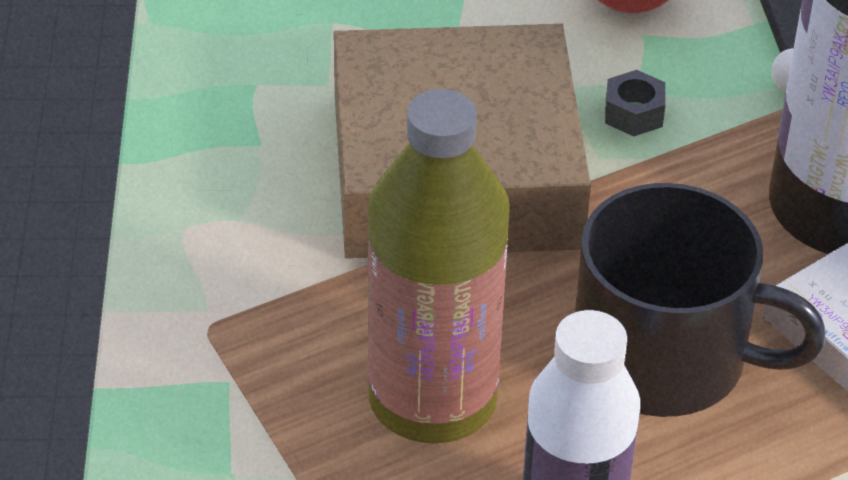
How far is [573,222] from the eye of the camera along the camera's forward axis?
3.804 feet

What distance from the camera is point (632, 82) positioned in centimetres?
124.8

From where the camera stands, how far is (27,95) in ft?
8.42

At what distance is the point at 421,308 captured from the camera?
101.5cm

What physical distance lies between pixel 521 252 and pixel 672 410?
131mm

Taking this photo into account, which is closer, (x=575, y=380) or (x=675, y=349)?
(x=575, y=380)

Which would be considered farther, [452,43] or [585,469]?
[452,43]

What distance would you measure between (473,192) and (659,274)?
19.2 cm

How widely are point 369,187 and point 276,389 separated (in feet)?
0.37

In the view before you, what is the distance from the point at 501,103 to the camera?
1.18 metres

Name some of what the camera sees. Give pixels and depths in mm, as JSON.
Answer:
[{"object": "nut", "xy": [639, 93], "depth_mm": 1253}, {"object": "box", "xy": [508, 122], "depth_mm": 1171}]

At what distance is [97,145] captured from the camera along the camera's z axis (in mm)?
2510

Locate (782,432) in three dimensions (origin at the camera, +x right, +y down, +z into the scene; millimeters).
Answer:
(174, 93, 1092)

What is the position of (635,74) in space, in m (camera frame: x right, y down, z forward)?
(0.117, -0.092, 1.249)

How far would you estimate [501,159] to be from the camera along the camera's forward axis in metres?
1.15

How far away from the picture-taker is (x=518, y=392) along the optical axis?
1106mm

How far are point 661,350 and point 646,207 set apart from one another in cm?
8.3

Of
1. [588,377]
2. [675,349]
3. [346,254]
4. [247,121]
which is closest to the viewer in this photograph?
[588,377]
